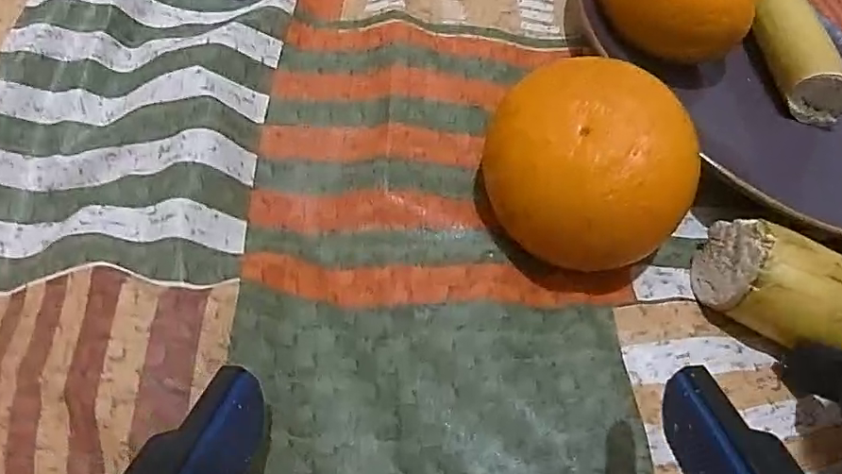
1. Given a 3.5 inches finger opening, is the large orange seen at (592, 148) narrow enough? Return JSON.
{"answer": true}
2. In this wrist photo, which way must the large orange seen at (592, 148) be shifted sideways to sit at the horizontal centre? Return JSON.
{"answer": "left"}
